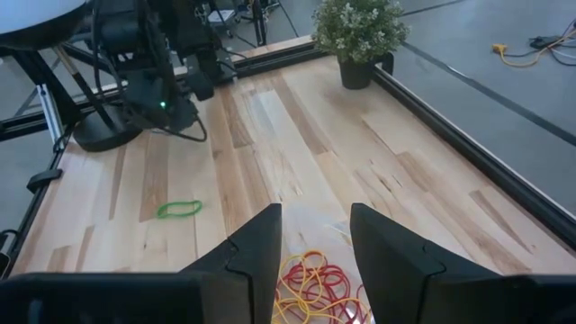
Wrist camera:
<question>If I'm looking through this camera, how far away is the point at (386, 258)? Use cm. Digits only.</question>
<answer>8</answer>
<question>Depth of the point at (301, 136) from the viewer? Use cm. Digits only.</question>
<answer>58</answer>
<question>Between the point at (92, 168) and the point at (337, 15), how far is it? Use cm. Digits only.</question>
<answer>57</answer>
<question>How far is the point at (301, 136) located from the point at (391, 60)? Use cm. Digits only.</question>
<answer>34</answer>
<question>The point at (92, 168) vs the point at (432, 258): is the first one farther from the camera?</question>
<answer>yep</answer>
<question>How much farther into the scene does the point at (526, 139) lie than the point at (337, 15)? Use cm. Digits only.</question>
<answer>115</answer>
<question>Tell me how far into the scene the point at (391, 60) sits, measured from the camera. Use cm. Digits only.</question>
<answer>72</answer>
